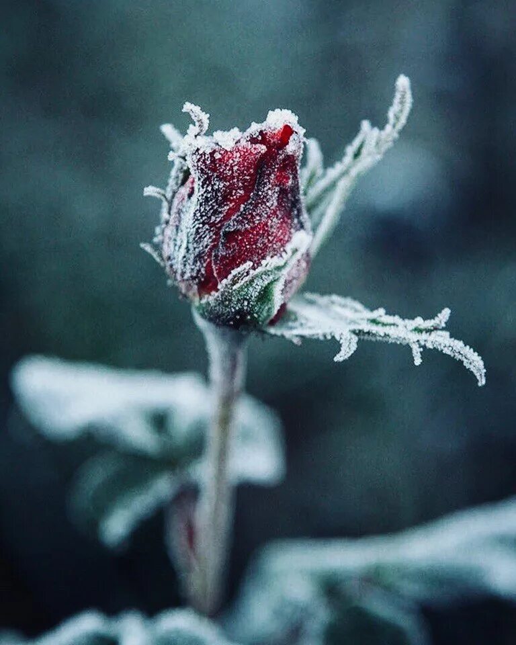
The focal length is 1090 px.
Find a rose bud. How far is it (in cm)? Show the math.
Pixel: (235, 218)
Endpoints: (235, 127), (235, 325)
Size in pixels = 325 − 127 = 198 px
Real size ≈ 2.8 cm
Distance = focal length × real size ÷ size in pixels = 1090 × 2.8 ÷ 198 = 15.4 cm
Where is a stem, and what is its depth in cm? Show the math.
Pixel: (216, 465)
Endpoints: (208, 613), (227, 328)
Size in pixels = √((227 − 208)² + (613 − 328)²) = 286 px
Real size ≈ 5.1 cm
Distance = focal length × real size ÷ size in pixels = 1090 × 5.1 ÷ 286 = 19.4 cm
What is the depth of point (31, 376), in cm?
24.9
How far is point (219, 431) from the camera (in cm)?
19.1
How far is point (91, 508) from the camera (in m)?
0.242
